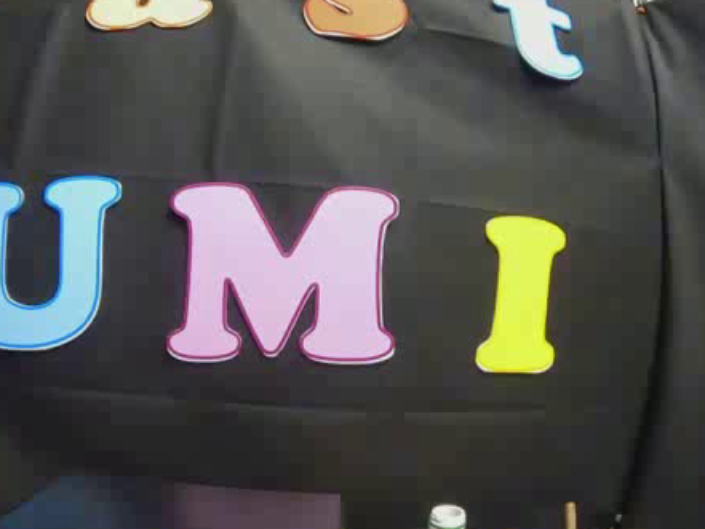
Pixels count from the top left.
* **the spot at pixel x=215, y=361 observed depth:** 30 in
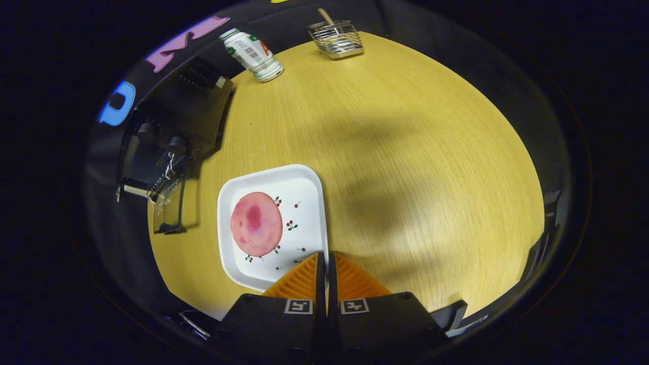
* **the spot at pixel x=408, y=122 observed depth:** 6 in
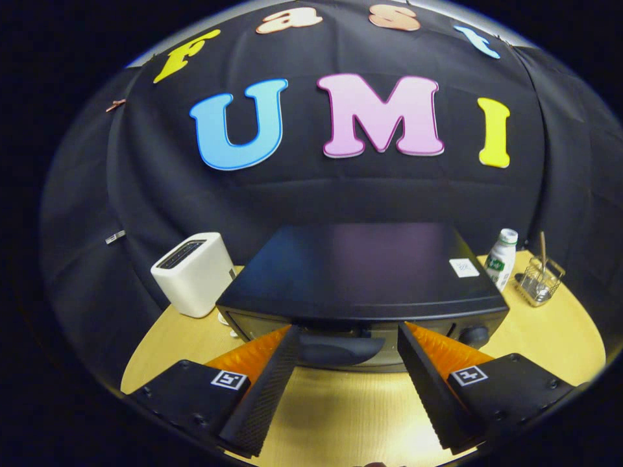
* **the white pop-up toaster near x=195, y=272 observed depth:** 16 in
